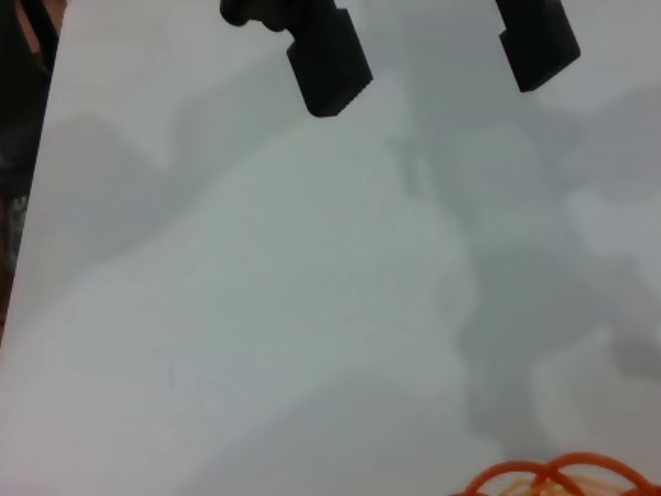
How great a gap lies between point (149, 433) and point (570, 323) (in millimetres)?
183

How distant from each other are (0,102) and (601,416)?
1.245 meters

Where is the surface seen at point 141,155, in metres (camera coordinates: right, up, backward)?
(-0.102, 0.050, -0.506)

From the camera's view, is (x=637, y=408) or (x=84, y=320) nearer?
(x=637, y=408)

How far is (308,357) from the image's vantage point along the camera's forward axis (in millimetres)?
396

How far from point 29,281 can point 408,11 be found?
0.910 feet

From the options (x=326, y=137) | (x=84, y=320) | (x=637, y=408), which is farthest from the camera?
(x=326, y=137)

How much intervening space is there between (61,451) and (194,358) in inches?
2.60

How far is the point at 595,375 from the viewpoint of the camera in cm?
37.0

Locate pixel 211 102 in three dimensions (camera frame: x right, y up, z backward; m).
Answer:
(-0.068, 0.083, -0.531)

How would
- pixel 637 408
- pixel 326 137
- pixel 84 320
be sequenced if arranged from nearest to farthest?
pixel 637 408
pixel 84 320
pixel 326 137

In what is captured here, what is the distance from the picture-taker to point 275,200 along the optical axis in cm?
46.8

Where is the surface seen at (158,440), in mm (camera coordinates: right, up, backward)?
(-70, -79, -376)

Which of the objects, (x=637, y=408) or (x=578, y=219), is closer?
(x=637, y=408)

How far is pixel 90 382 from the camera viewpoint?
403mm

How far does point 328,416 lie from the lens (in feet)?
1.224

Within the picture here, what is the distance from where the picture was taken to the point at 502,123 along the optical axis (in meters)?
0.487

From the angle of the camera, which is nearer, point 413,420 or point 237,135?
point 413,420

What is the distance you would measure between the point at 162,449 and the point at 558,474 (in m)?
0.166

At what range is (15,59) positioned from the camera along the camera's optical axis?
4.570 feet

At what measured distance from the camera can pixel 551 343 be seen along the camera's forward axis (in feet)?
1.260

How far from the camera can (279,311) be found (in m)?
0.416

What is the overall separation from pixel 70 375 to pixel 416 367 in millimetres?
152
